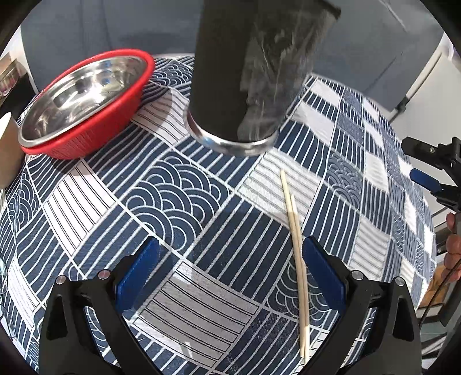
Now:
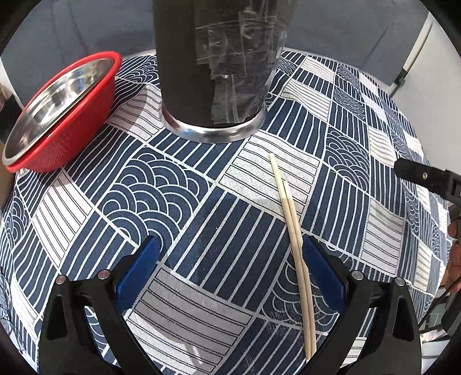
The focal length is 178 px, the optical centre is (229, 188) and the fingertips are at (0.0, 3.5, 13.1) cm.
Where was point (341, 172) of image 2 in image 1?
[337, 191]
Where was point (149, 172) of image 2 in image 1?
[176, 174]
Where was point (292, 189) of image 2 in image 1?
[297, 202]
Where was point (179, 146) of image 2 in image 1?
[203, 154]
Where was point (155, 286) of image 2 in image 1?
[175, 277]
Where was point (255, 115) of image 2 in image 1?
[272, 134]
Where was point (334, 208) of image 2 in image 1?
[330, 221]
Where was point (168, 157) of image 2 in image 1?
[193, 163]
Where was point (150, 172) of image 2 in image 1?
[176, 174]
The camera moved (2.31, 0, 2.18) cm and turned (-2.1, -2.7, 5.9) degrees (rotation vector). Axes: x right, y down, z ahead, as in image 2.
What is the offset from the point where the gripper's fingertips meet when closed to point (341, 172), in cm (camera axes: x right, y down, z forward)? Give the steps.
Match in image 1: (337, 191)
Lens distortion: too large to triangulate
Estimated depth ≈ 16.1 cm
Right of the camera ≈ 11.8 cm
Down from the camera ≈ -1.6 cm
Offset = (right, down, depth) - fingertips = (11.8, -1.6, 16.1) - (0.0, 3.5, 13.1) = (11.8, -5.1, 3.0) cm
Between the fingers? no
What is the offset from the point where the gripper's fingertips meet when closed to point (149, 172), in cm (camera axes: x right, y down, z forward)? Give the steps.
Match in image 1: (176, 174)
Lens distortion: too large to triangulate
Estimated depth ≈ 13.6 cm
Right of the camera ≈ -6.6 cm
Down from the camera ≈ -1.3 cm
Offset = (right, down, depth) - fingertips = (-6.6, -1.3, 13.6) - (0.0, 3.5, 13.1) = (-6.6, -4.8, 0.5) cm
Between the fingers? no
